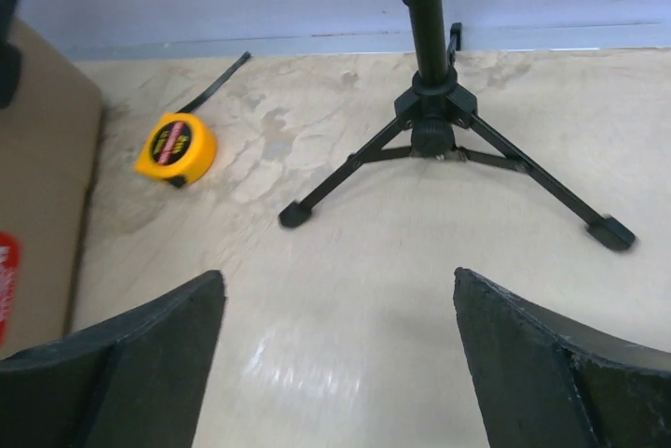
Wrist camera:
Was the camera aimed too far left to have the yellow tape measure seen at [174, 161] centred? no
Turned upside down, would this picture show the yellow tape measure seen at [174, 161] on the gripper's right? yes
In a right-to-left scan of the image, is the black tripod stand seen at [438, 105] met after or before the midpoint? before
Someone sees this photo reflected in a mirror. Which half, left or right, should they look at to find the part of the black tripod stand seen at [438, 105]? left
